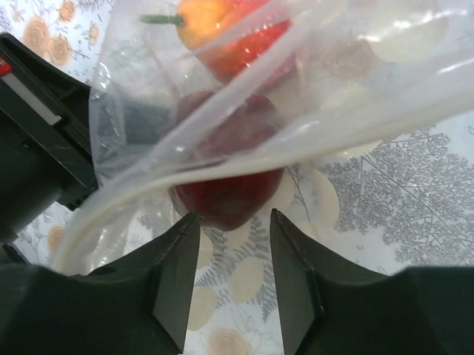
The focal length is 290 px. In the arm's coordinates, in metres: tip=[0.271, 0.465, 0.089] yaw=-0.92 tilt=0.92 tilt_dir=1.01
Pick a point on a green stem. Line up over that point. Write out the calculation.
Green stem: pixel (158, 21)
Spot straight below the gripper: (259, 209)
Gap right in the image ~ -0.097 m
Gap up in the image ~ 0.148 m
Image right, in the arm's axes = (cos(yaw), sin(yaw)) = (cos(-0.92), sin(-0.92)) = (0.606, -0.796)
Image up, in the arm's axes = (-sin(yaw), cos(yaw)) = (0.796, 0.606)
Move = gap right * image right + gap up * image up = -0.097 * (0.606, -0.796) + 0.148 * (0.796, 0.606) = (0.059, 0.167) m
Target = tip + move = (0.271, 0.465) + (0.059, 0.167) = (0.330, 0.632) m
Distance to move = sqrt(0.059**2 + 0.167**2) = 0.177 m
Lined up to begin with (within 0.02 m)? 0.177 >= 0.02, so no
